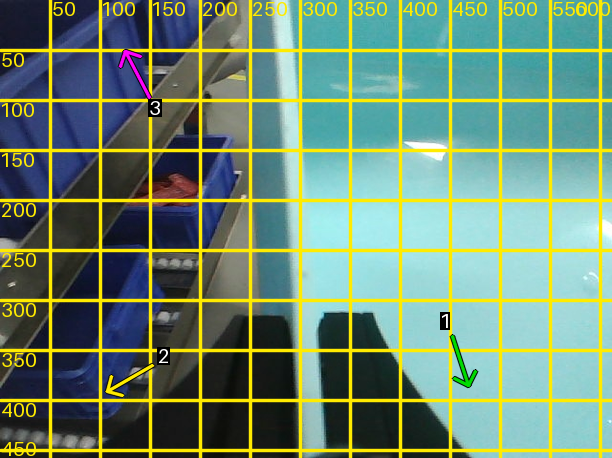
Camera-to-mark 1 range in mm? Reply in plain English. Roughly 199mm from the viewpoint.
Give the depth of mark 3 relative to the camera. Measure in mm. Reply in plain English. I'd estimate 676mm.
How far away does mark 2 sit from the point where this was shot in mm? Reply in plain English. Roughly 946mm from the viewpoint.
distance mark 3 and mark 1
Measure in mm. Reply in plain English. Around 642mm, point to point.
